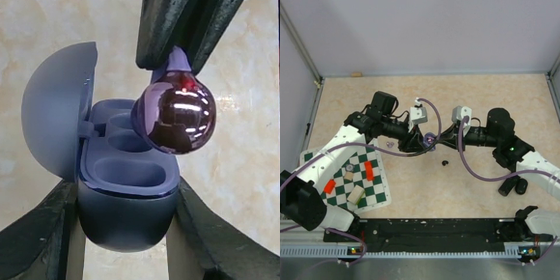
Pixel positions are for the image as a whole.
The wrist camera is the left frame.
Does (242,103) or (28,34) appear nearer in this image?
(28,34)

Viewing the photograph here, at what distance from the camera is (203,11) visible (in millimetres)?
92

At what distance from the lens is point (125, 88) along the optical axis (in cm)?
37.1

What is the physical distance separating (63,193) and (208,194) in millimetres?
266

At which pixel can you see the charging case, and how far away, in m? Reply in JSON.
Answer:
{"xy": [125, 228], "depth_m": 0.106}

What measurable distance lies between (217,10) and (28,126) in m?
0.05

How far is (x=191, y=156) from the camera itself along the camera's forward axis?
37.4cm

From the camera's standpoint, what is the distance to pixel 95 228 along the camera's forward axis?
0.11m

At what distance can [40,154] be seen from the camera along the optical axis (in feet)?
0.33

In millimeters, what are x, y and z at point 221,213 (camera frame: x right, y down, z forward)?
(71, 64, 371)

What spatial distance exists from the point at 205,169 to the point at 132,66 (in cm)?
11.3

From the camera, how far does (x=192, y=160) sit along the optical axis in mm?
374

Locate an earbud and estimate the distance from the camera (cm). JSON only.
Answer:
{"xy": [175, 116], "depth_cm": 9.1}

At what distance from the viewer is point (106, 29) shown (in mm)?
378

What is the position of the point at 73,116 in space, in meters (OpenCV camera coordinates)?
(-0.016, -0.006, 0.100)

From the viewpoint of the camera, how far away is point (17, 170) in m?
0.34

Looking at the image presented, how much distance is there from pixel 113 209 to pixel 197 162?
27.7cm

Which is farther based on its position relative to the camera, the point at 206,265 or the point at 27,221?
the point at 27,221

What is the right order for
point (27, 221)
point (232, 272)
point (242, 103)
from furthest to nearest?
point (242, 103)
point (27, 221)
point (232, 272)
